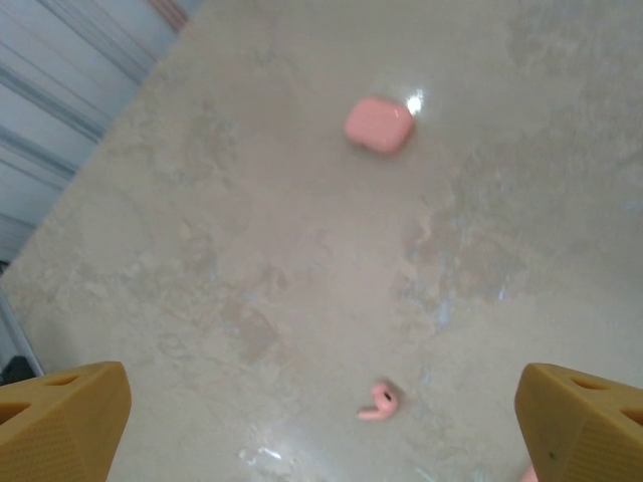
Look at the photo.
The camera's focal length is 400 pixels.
[request] Work out which of point (111, 401) and the closed case at (379, 125) is closer to the camera.
[reply] Point (111, 401).
[request] What is the Euclidean distance between the loose earbud at (381, 403) and the marbled tabletop at (252, 252)?
[reply] I'd say 18.2 centimeters.
[request] Report the depth value at the loose earbud at (381, 403).
[reply] Close to 27.4 centimeters.
[request] please estimate depth for the marbled tabletop at (252, 252)
[reply] About 38.1 centimeters from the camera.
[request] Out of point (421, 110) and point (104, 274), which is closer in?
[reply] Closer: point (421, 110)
[request] How far from point (150, 316) is the closed case at (379, 125)?
[reply] About 29.9 centimeters apart.
[request] Which has the larger depth value, point (150, 316) or point (552, 234)?
[reply] Looks like point (150, 316).
